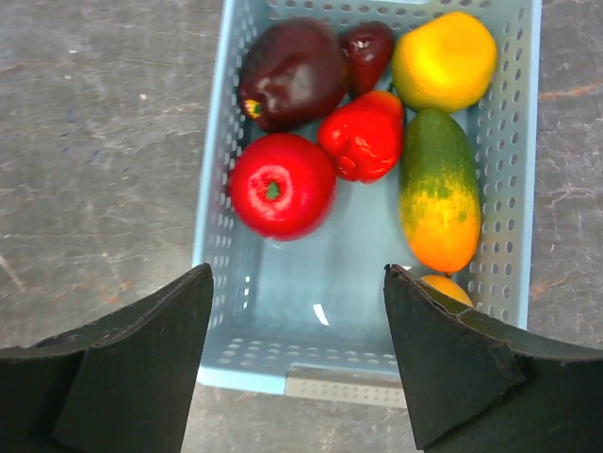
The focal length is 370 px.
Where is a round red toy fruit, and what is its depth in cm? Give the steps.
Pixel: (284, 178)
Endpoints: (236, 163), (329, 210)
Span in the image = sqrt((329 - 236)^2 + (210 - 163)^2) = 104 px
True span ≈ 7.2 cm
Distance = focal length * true span / span in the image = 370 * 7.2 / 104 = 25.6 cm
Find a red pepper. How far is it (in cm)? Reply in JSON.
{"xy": [361, 134], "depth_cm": 26.2}
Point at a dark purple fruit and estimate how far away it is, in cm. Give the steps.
Pixel: (294, 82)
Endpoints: (238, 95), (342, 52)
Span in the image = sqrt((342 - 238)^2 + (95 - 52)^2) = 113 px
True span ≈ 8.0 cm
Distance = focal length * true span / span in the image = 370 * 8.0 / 113 = 26.2 cm
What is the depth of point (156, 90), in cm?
32.7
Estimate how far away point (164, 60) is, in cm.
32.9
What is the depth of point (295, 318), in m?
0.304
